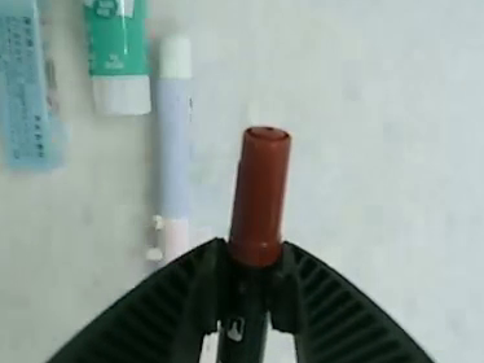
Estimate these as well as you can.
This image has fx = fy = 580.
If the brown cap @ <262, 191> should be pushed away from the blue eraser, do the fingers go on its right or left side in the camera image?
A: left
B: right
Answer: A: left
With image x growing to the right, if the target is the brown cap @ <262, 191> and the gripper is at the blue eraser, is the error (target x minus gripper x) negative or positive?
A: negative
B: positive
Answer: B: positive
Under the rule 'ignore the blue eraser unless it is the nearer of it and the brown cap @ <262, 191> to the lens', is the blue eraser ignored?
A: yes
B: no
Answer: A: yes
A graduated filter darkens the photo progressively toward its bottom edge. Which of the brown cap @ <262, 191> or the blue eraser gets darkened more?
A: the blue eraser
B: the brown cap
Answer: B: the brown cap
